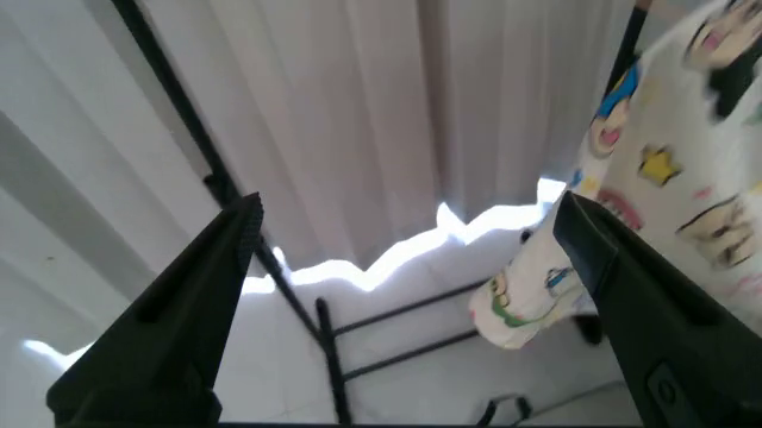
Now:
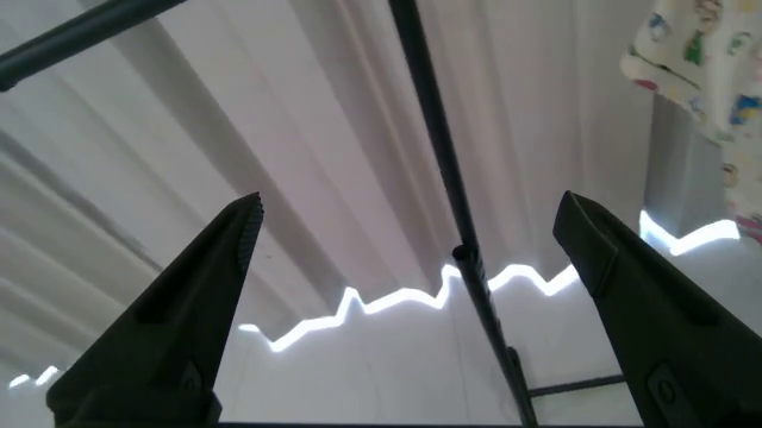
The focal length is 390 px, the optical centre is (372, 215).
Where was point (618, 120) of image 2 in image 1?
[398, 113]
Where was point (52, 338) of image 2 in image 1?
out of view
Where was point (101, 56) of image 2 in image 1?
out of view
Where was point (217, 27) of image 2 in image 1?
out of view
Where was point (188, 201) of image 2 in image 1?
out of view
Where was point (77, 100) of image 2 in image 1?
out of view
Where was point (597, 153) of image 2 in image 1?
[386, 142]
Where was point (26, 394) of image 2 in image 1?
out of view
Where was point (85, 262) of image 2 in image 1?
out of view
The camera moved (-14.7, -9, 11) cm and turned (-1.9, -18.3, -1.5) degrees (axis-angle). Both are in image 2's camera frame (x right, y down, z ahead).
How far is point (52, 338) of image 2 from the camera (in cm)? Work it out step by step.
Same point in image 1: out of view, so can't triangulate
Depth by eye ≈ 154.3 cm
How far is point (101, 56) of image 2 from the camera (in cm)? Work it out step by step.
Same point in image 1: out of view, so can't triangulate
Depth by eye ≈ 74.5 cm
